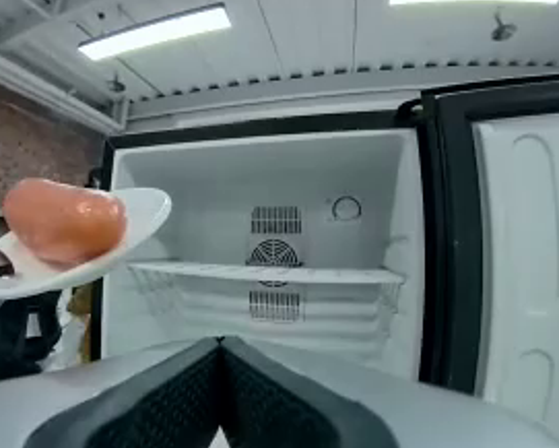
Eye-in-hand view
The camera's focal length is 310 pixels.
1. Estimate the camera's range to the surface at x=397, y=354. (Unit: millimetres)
About 362 millimetres from the camera.
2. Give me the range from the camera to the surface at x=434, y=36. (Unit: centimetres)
Its depth is about 237.9 centimetres.
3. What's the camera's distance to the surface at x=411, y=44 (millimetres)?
Close to 2517 millimetres.
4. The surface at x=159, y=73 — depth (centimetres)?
283.1 centimetres or so.
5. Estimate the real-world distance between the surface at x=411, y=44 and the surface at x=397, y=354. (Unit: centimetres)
Around 297.8 centimetres.
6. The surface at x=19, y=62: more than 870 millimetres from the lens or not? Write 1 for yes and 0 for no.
1
